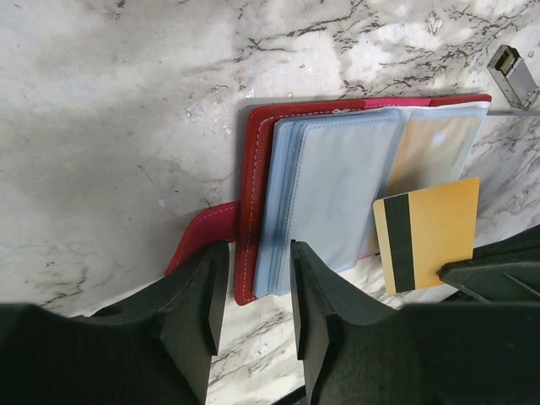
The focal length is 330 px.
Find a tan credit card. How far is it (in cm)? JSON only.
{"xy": [426, 225], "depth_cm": 18.4}
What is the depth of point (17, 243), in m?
0.106
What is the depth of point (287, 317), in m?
0.214
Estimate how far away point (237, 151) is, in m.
0.130
